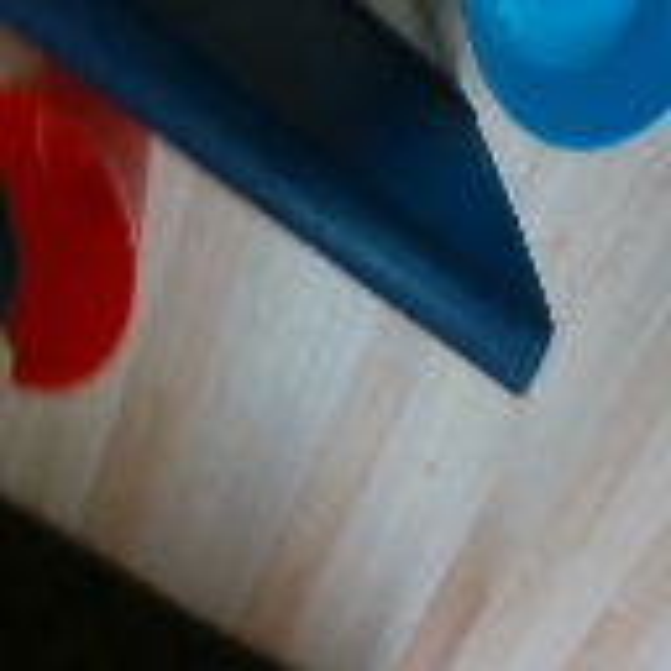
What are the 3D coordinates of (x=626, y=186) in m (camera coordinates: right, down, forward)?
(0.144, -0.055, 0.325)

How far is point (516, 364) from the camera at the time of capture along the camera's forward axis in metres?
0.16

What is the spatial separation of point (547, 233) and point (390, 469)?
14.3 cm

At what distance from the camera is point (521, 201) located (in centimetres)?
32.9

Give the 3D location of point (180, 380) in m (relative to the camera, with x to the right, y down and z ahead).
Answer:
(-0.093, 0.021, 0.386)

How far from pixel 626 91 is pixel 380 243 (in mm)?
190

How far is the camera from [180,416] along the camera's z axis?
396mm

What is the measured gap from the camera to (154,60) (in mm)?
136

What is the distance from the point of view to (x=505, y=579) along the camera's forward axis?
42.7 centimetres

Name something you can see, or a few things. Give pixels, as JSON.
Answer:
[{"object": "red cup", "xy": [60, 238]}]

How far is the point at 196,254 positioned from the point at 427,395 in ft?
0.48

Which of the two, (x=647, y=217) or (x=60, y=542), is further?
(x=60, y=542)

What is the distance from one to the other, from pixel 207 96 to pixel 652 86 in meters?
0.22

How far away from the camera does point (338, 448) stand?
0.40 m

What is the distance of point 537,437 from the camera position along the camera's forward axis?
15.10 inches

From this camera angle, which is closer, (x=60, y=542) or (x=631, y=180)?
(x=631, y=180)

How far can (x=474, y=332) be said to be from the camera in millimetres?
157
